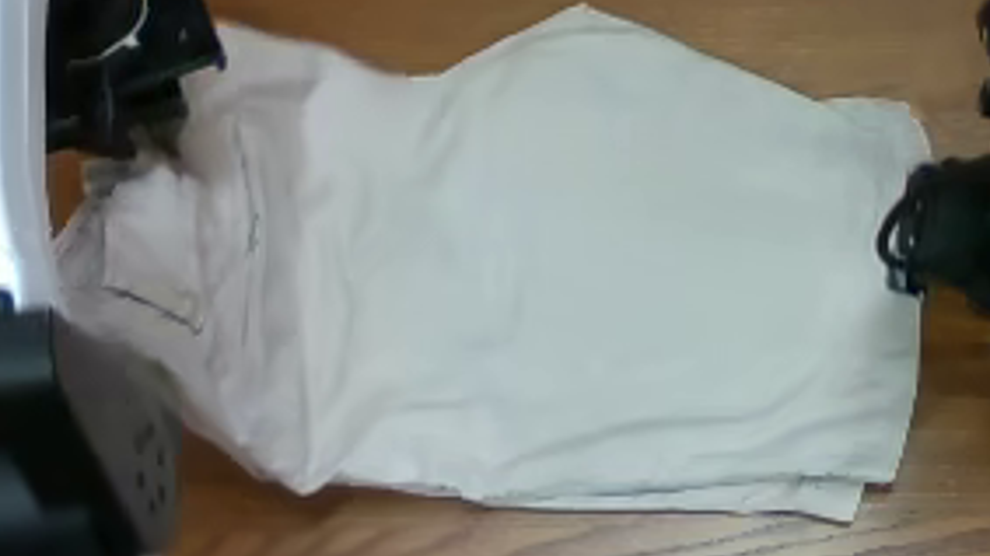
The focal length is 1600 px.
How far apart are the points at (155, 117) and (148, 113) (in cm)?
0.4
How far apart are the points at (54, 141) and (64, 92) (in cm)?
2.3
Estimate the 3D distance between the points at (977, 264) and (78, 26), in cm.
42.4
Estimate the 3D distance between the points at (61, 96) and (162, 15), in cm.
5.8
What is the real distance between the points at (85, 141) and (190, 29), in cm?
6.9
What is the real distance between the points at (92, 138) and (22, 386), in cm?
26.6
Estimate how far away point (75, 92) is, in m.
0.703
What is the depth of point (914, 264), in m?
0.803
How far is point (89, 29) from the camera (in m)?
0.667
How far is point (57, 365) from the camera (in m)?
0.481
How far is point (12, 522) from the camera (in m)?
0.531
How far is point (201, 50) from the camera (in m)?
0.714
